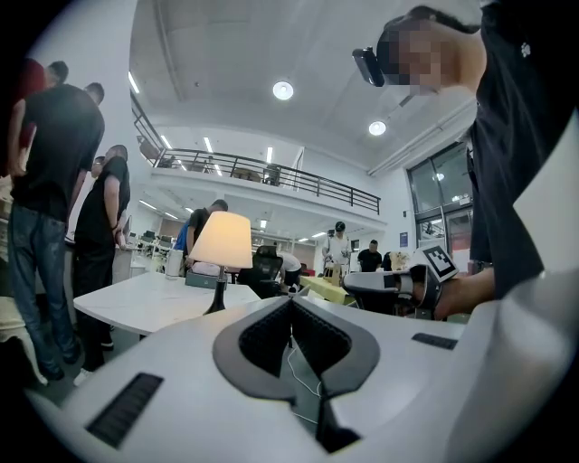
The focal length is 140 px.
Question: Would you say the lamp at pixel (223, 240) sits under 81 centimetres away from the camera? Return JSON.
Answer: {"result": true}

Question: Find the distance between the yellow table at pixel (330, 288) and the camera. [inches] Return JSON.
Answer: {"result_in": 55.8}

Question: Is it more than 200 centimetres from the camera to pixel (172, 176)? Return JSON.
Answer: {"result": true}

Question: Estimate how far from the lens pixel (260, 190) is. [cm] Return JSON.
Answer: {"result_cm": 346.8}

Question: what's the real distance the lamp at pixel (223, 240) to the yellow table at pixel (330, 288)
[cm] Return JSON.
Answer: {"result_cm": 136.8}

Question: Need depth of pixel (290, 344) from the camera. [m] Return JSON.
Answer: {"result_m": 1.259}

